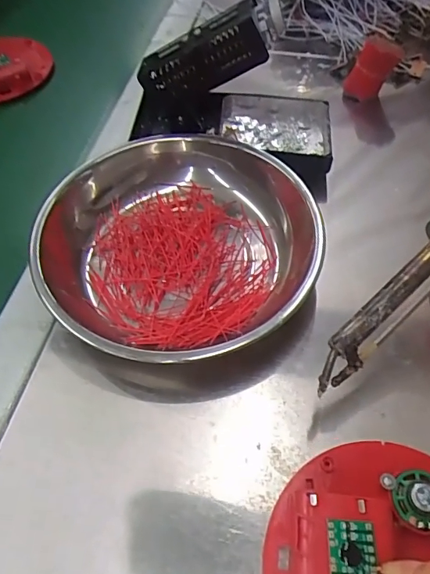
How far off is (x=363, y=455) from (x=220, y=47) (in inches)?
11.05

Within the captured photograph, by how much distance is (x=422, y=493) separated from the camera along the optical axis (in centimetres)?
23.1

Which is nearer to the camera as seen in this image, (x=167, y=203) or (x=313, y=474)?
(x=313, y=474)

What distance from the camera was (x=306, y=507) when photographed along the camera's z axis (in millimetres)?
224

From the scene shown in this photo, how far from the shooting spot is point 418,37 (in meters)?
0.494

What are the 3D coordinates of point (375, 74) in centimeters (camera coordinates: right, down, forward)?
(14.7, -19.4, 41.3)

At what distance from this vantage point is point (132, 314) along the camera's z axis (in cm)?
30.6

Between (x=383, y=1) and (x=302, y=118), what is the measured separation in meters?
0.188

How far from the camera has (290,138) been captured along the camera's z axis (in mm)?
390

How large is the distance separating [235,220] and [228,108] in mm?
122

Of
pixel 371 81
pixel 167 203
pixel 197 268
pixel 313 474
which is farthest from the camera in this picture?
pixel 371 81

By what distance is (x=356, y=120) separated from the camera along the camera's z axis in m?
0.449

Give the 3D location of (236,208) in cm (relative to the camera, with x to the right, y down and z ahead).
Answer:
(1.7, -6.3, 36.1)

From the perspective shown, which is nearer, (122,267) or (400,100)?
(122,267)

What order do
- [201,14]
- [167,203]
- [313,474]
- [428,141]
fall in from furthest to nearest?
1. [201,14]
2. [428,141]
3. [167,203]
4. [313,474]

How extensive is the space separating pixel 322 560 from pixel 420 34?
518 mm

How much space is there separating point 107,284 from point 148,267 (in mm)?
32

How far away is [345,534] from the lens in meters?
0.215

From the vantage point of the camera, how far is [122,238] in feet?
1.114

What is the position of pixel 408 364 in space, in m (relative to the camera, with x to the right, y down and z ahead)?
(0.148, 0.059, 0.345)

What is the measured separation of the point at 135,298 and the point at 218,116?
187mm

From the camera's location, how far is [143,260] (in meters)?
0.325

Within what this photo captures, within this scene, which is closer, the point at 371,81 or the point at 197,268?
the point at 197,268
